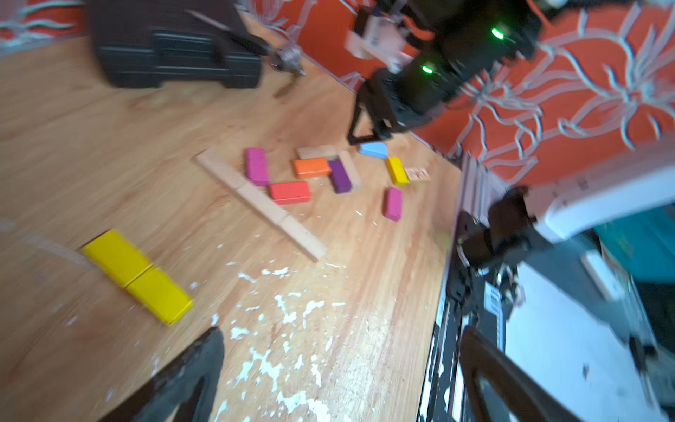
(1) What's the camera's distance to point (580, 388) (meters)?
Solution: 0.410 meters
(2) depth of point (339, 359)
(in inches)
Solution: 11.6 inches
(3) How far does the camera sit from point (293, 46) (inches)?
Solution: 20.5 inches
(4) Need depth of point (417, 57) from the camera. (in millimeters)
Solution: 257 millimeters
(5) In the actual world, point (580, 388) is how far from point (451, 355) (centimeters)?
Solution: 27.1 centimeters
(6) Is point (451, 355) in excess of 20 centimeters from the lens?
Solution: yep
